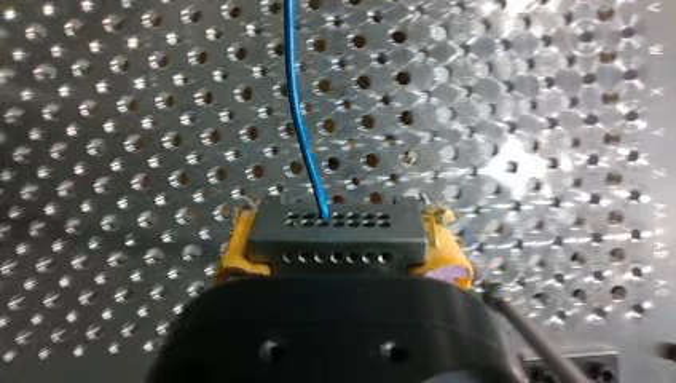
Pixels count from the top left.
[request] I want to know how far point <378, 252> is from the camera. Answer in a sentence.
[reply] Its depth is about 115 millimeters.
[request] Camera distance of point <635, 181>? Answer in a sentence.
[reply] It's about 243 millimeters away.
[request] the depth at point <405, 74>? Answer in a sentence.
[reply] Its depth is about 240 millimeters.
[request] What's the z-distance of point <356, 88> from the camera? Tell me briefly.
[reply] Roughly 241 millimeters.
[request] From the camera, how far is point <493, 47>? Tell me briefly.
[reply] 236 millimeters.
[request] Guess how far point <635, 209> is from the lens. Tell me briefly.
[reply] Maybe 245 millimeters.
